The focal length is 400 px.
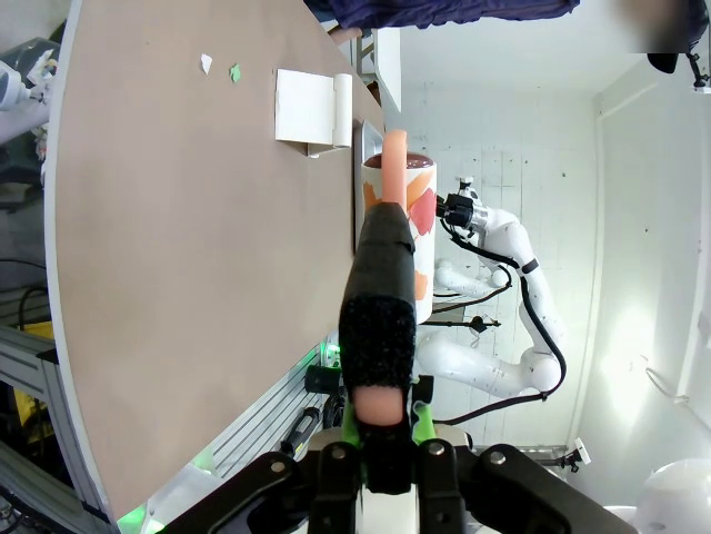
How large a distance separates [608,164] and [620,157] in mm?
294

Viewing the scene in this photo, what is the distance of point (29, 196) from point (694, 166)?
3235 mm

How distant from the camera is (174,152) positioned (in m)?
0.319

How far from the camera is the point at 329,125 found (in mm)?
543

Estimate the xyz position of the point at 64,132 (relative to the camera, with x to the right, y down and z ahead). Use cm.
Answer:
(-18.7, -9.0, 20.1)

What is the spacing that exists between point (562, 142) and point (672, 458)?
3.061 metres

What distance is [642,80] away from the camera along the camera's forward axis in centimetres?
233.9

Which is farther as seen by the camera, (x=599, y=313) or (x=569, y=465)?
(x=599, y=313)

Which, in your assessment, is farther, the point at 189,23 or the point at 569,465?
the point at 569,465

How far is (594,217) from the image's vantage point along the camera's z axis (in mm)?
3588

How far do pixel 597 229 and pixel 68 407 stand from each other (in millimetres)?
4341

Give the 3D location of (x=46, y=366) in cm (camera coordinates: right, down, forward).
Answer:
(-22.3, 6.7, 22.4)

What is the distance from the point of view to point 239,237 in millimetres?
444

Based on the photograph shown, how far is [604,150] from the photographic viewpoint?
3346 mm

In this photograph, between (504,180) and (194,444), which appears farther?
(504,180)

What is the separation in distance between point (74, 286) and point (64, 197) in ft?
0.194

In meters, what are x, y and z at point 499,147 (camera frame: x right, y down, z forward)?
(1.465, -1.279, 3.805)

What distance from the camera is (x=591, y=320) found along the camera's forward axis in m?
3.754

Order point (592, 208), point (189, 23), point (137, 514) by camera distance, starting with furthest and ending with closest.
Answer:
point (592, 208)
point (137, 514)
point (189, 23)

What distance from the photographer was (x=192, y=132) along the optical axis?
34.1cm

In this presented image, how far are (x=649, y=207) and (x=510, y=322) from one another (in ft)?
5.960

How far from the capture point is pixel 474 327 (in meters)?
2.756

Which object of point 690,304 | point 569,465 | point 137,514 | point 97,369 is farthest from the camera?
point 690,304
